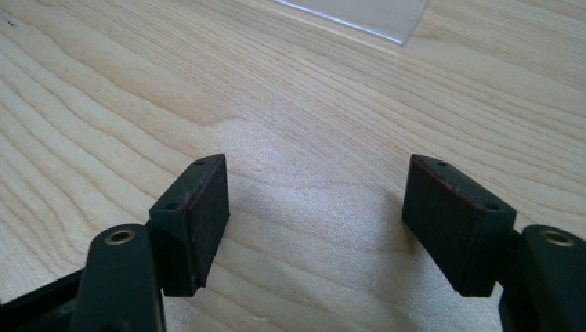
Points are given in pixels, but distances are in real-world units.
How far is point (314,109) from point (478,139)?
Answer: ~0.070 m
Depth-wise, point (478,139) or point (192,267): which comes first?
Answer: point (192,267)
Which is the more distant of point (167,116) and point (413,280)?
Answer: point (167,116)
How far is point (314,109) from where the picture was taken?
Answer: ~0.132 m
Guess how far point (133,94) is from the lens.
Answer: ~0.137 m
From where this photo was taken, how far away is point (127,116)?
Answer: ~0.131 m
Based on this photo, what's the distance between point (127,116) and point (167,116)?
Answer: ~0.018 m
